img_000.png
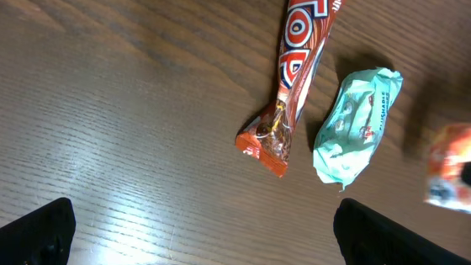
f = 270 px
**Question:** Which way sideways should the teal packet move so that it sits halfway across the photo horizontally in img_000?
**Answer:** left

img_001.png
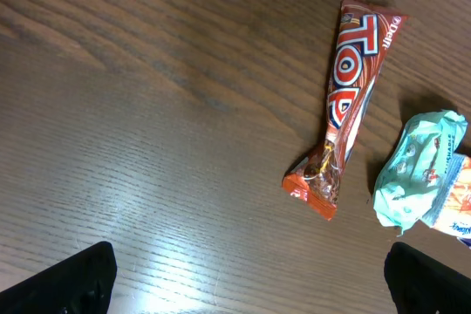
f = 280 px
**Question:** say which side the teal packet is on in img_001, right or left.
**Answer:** right

